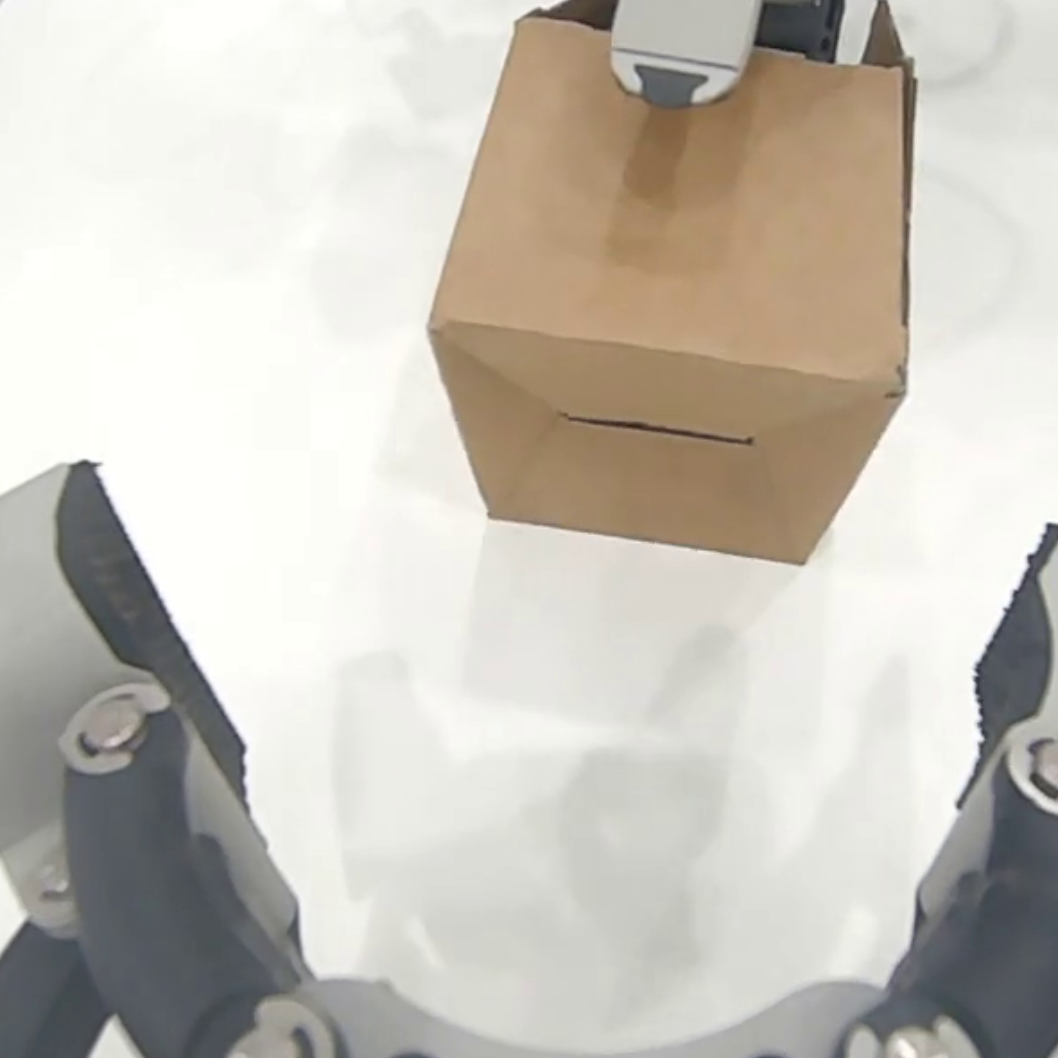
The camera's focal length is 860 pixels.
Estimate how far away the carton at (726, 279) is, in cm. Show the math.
Actual span ~ 8.2 cm
Endpoints: (445, 261), (907, 291)
Apparent span = sqrt((907 - 445)**2 + (291 - 261)**2) = 463 px
Distance = focal length * actual span / apparent span = 860 * 8.2 / 463 = 15.2 cm
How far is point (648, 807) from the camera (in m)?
0.187
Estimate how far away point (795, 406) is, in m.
0.152
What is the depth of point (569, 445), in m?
0.178
